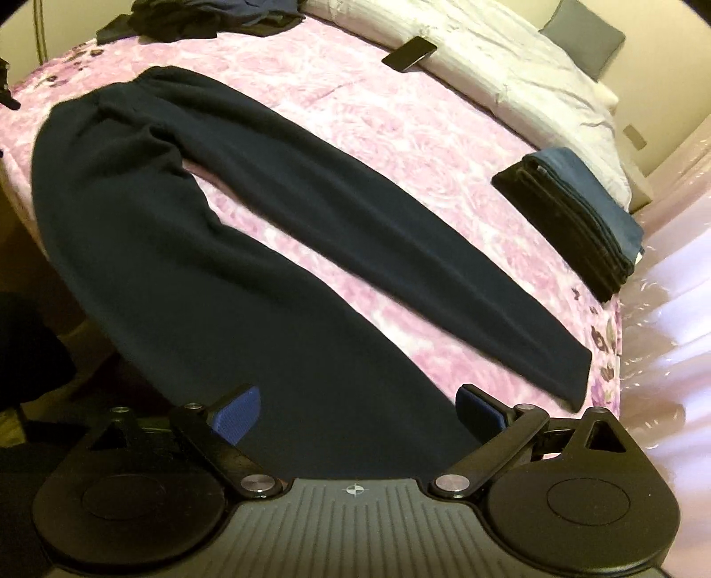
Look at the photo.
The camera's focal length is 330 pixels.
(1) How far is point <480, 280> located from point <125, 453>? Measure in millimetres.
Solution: That's roughly 463 mm.
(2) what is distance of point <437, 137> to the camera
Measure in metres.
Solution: I'd estimate 0.62 m.
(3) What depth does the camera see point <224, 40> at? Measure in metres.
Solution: I'd say 0.57 m.
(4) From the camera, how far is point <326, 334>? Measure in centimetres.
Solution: Approximately 32 cm.
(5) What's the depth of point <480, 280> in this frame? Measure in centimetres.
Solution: About 45 cm.
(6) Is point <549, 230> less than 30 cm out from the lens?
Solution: no
